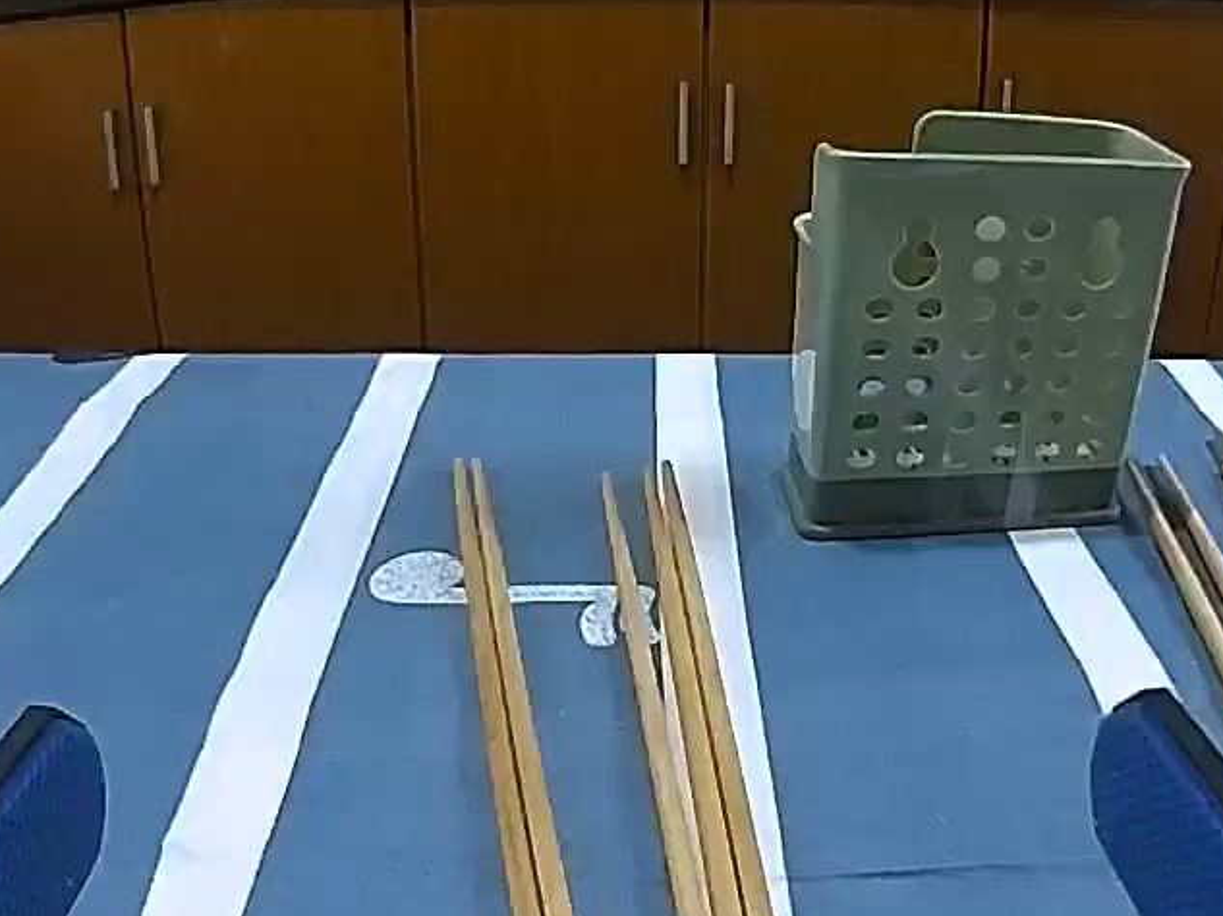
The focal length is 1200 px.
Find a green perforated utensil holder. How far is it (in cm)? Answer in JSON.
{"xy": [984, 269], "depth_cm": 39.0}
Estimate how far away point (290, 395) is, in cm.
54.0
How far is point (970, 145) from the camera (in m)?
0.431
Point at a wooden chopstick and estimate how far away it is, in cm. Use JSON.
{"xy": [628, 600], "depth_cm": 38.9}
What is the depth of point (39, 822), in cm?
9.1
